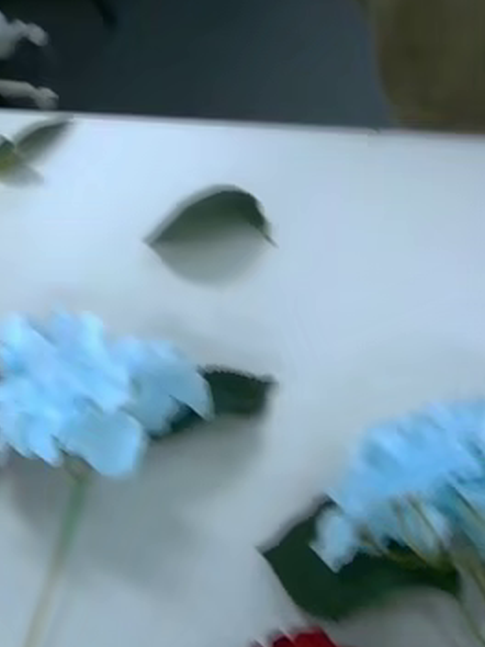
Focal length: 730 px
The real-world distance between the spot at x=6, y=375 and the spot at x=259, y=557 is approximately 0.201 metres.
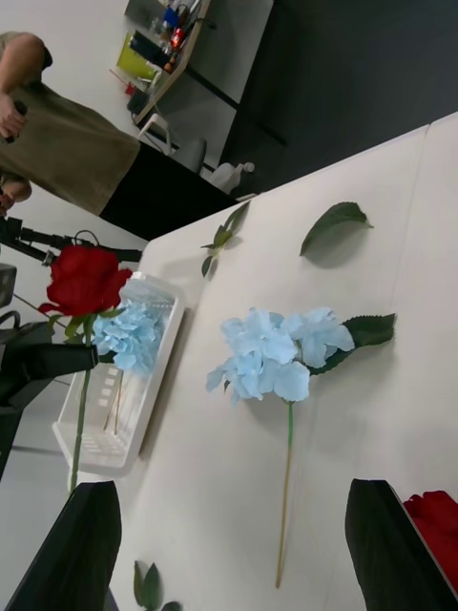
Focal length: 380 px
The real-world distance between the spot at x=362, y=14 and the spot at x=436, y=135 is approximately 2.117 metres.
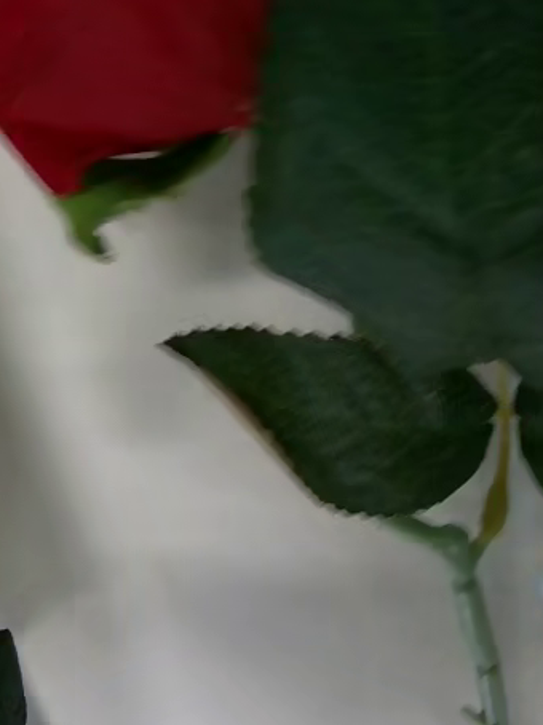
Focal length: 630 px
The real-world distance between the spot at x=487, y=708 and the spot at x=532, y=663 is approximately 0.019 metres.
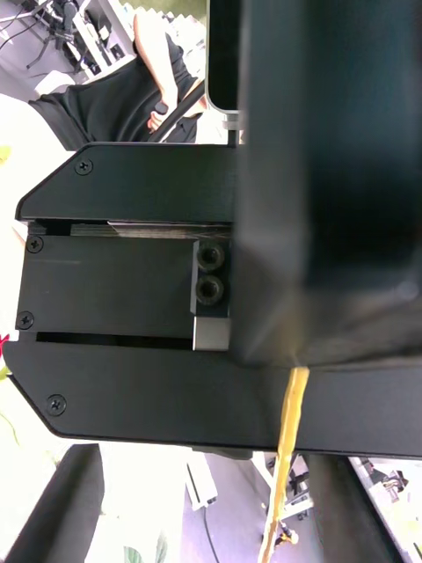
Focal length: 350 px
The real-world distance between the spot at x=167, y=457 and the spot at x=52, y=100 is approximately 1.379 metres.
